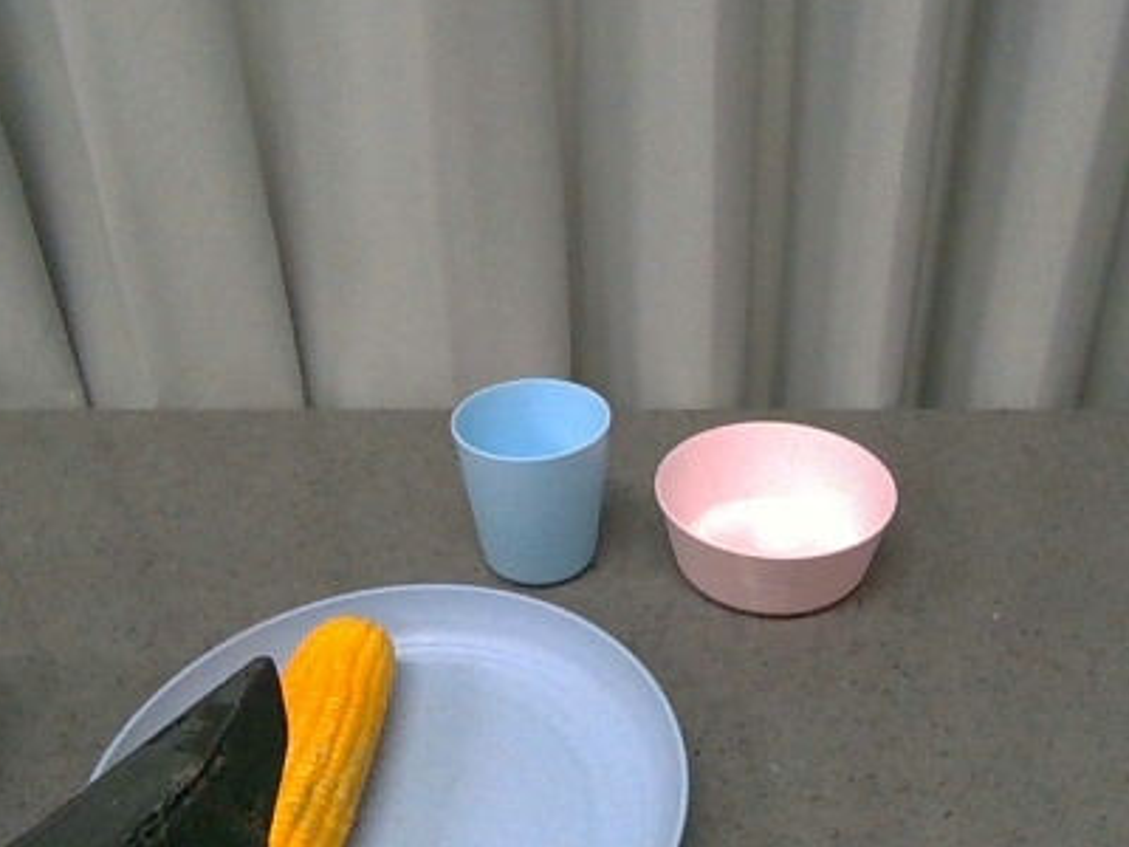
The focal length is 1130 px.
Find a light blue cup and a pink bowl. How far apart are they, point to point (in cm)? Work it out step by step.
Light blue cup: at (529, 436), depth: about 58.0 cm
Pink bowl: at (780, 506), depth: about 60.6 cm
Offset across the image: about 13.8 cm
Depth offset = 60.6 - 58.0 = 2.6 cm
Straight-line distance = sqrt(offset across the image^2 + depth offset^2) = sqrt(13.8^2 + 2.6^2) = 14.0 cm
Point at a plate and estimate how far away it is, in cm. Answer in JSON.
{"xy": [515, 837], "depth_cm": 42.3}
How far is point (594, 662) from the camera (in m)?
0.480
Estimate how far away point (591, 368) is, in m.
0.722
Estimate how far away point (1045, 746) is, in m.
0.462
